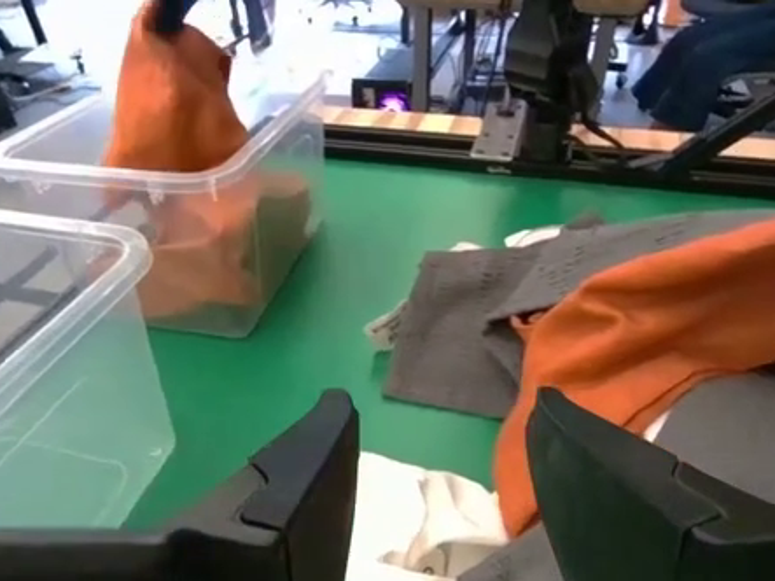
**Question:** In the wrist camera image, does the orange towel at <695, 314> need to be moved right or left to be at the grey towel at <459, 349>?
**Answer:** Left.

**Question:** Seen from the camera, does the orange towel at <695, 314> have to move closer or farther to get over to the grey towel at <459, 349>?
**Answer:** Farther.

